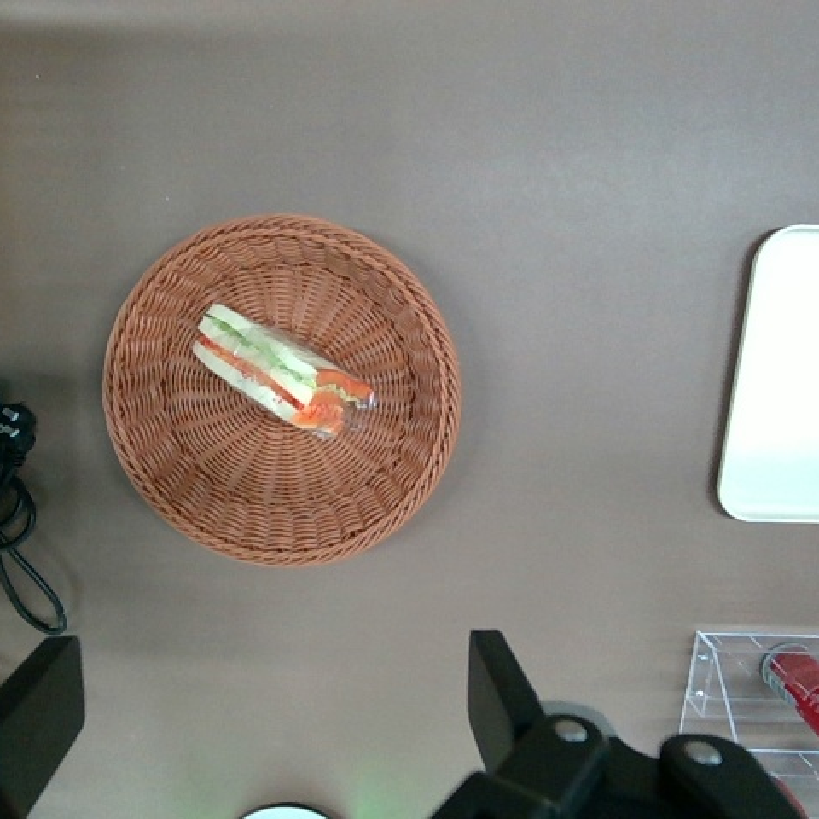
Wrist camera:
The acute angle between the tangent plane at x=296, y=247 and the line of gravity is 31 degrees.
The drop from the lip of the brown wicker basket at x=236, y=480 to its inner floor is 4.5 cm.
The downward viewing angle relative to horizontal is 77 degrees.
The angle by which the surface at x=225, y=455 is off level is 2 degrees.
